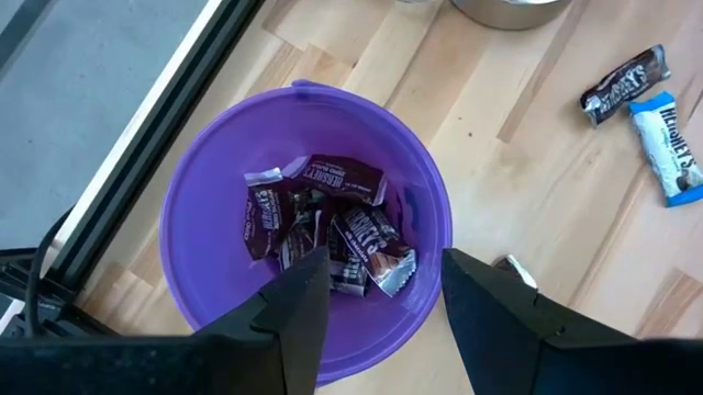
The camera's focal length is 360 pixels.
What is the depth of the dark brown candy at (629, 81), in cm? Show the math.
True size ≈ 7.8 cm
Edge pixels: (586, 111), (664, 58)
Size in pixels = √((664 - 586)² + (111 - 58)²) = 94 px
Distance from the camera = focal length × true size / size in pixels = 360 × 7.8 / 94 = 29.9 cm
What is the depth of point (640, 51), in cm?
29.7
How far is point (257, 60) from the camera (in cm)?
30.0
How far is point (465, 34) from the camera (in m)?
0.300
